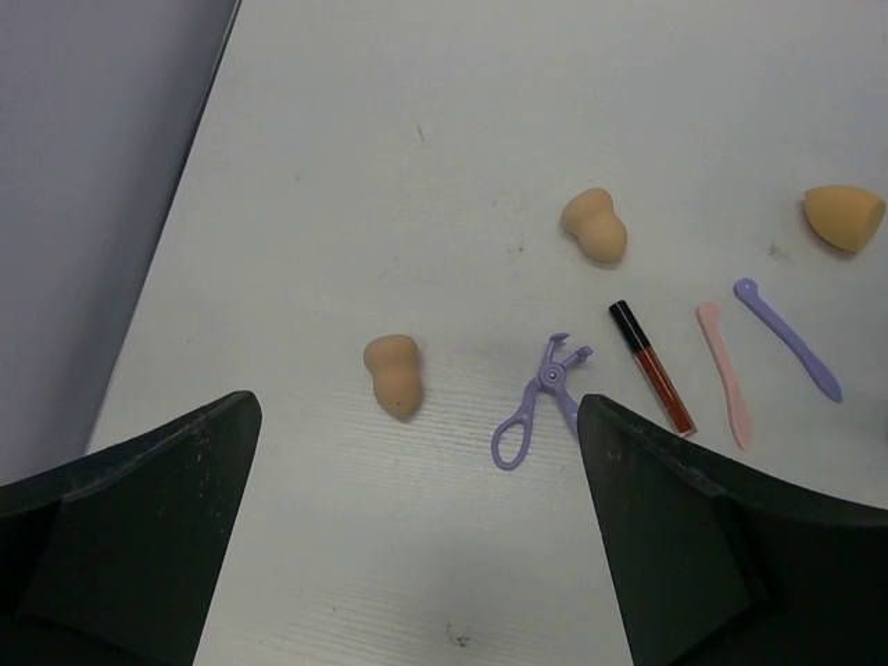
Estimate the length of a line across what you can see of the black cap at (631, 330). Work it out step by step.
Real size ≈ 3.7 cm
Edges: (615, 302), (641, 348)
Apparent size = √((641 − 615)² + (348 − 302)²) = 53 px
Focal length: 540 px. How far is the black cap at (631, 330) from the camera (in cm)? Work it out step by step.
Depth = focal length × real size ÷ apparent size = 540 × 3.7 ÷ 53 = 37.7 cm
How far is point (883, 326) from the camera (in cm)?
38.1
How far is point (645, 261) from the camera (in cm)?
40.5
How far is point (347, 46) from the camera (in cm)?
48.4
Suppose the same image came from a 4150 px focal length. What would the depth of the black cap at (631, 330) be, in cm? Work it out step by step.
Depth = focal length × real size ÷ apparent size = 4150 × 3.7 ÷ 53 = 289.7 cm
